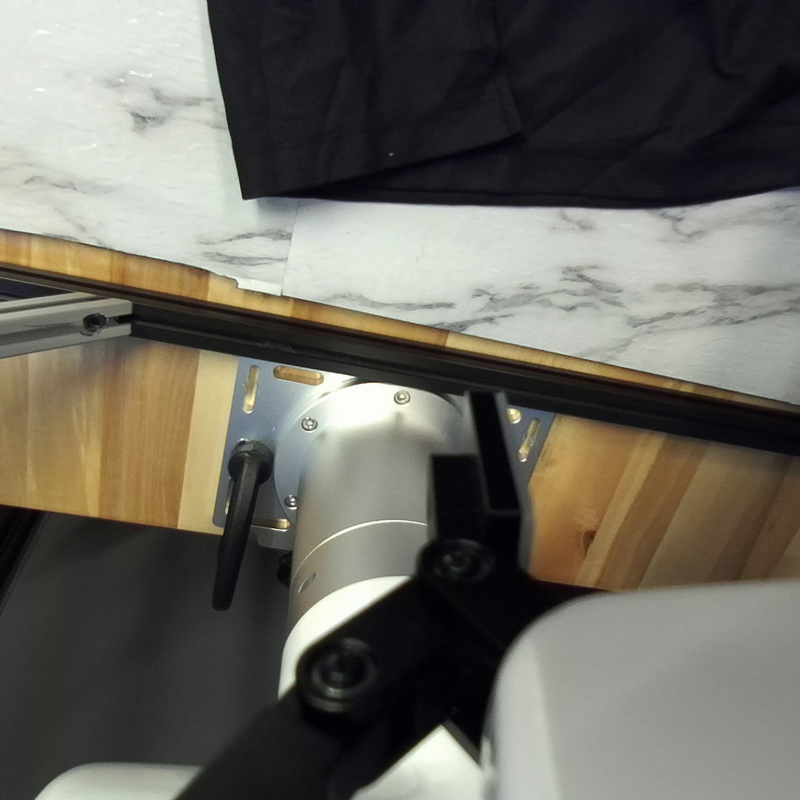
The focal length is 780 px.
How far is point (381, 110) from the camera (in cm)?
36.6
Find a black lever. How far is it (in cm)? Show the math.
Pixel: (252, 459)
Opposite edges: (236, 582), (253, 441)
Span in the image = sqrt((253 - 236)^2 + (582 - 441)^2) = 142 px
Real span ≈ 8.8 cm
Depth = focal length * real span / span in the image = 780 * 8.8 / 142 = 48.3 cm
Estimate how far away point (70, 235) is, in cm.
39.4
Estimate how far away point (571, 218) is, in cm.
40.4
